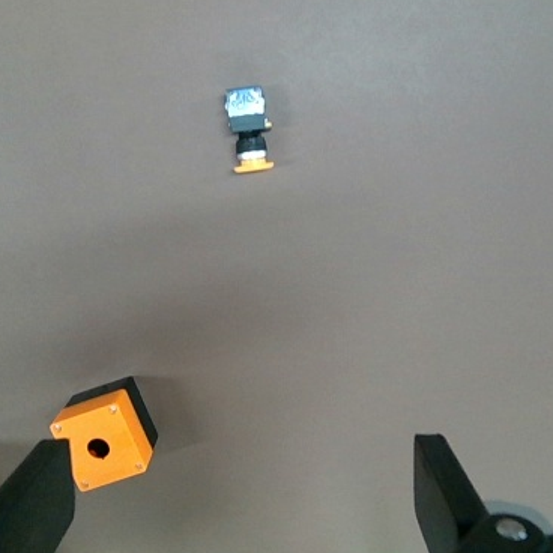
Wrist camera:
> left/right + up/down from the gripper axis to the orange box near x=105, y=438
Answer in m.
left by 0.155 / down by 0.181
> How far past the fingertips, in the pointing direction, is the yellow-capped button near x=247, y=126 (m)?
0.388
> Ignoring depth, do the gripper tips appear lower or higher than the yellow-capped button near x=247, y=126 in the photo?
lower
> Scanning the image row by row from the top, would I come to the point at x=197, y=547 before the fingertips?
no
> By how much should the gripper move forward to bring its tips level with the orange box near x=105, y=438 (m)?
0.378
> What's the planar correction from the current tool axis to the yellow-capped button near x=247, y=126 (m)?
left by 0.017 / up by 0.115
